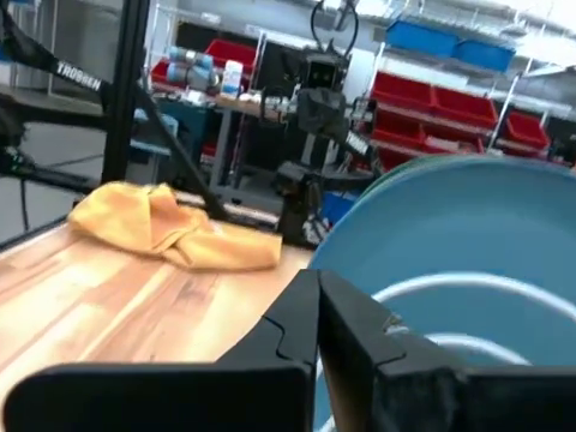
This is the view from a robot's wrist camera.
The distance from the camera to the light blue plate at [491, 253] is 26.6 centimeters.
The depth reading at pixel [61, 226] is 59.4 centimeters.
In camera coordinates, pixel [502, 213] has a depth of 27.1 centimeters.
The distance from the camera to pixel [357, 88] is 400.4 centimeters.
